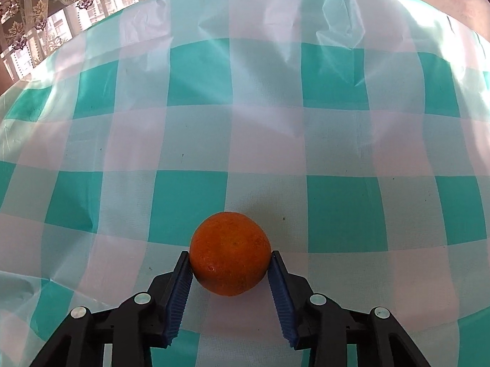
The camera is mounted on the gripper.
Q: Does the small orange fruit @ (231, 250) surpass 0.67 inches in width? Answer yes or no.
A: Yes.
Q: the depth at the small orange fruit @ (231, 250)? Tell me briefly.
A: Around 4.0 inches.
